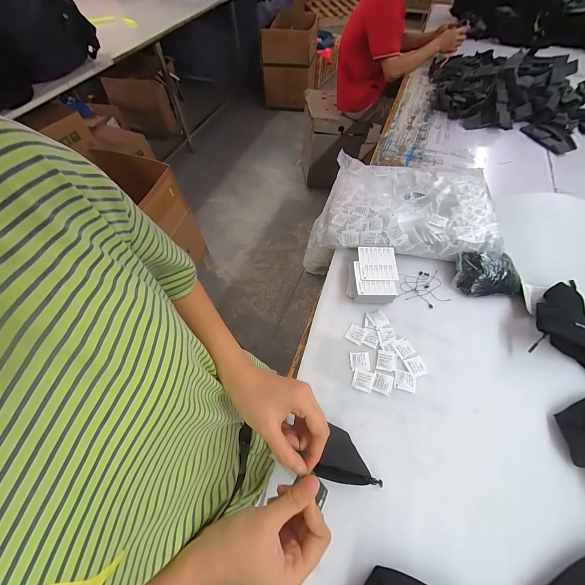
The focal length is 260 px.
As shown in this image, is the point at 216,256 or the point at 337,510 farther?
the point at 216,256

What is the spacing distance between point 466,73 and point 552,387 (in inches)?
53.00

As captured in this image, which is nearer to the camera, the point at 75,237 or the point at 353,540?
the point at 75,237

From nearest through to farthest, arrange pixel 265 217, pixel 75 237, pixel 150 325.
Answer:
pixel 75 237 → pixel 150 325 → pixel 265 217

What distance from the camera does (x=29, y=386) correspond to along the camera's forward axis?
15.0cm

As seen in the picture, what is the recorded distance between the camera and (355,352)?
580 millimetres

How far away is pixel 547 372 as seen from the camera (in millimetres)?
555

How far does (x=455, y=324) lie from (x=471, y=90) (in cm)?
111.8

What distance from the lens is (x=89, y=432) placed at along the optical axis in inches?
6.62

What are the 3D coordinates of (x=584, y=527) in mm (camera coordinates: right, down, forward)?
(463, 373, 417)

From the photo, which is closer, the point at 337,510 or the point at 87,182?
the point at 87,182

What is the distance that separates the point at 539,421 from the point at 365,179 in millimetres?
686

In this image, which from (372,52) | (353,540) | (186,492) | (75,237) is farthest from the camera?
(372,52)

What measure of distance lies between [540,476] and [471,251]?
0.461 meters

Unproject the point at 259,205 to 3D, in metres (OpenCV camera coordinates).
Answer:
(-0.265, -0.699, 2.127)

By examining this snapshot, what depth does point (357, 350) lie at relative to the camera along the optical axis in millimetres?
581

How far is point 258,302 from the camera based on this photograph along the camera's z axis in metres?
1.588

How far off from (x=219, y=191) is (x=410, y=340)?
2002 mm

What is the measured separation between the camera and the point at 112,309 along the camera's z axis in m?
0.185

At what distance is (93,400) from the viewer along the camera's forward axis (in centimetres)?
16.9

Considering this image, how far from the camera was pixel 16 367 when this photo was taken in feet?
0.477

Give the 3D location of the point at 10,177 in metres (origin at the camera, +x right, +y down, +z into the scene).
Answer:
(-0.155, -0.063, 0.145)

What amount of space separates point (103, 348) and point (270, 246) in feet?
5.341
